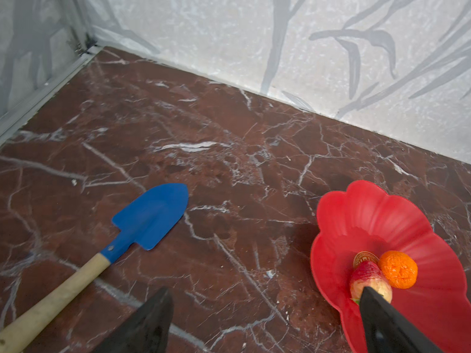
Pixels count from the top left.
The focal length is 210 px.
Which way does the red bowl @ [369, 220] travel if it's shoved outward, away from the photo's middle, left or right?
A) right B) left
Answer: A)
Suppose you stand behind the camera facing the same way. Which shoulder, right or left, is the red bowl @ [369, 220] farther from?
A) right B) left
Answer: B)
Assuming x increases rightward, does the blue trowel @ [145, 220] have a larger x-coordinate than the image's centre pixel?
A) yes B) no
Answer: B)
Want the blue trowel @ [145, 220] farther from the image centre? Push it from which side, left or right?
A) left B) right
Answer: B)
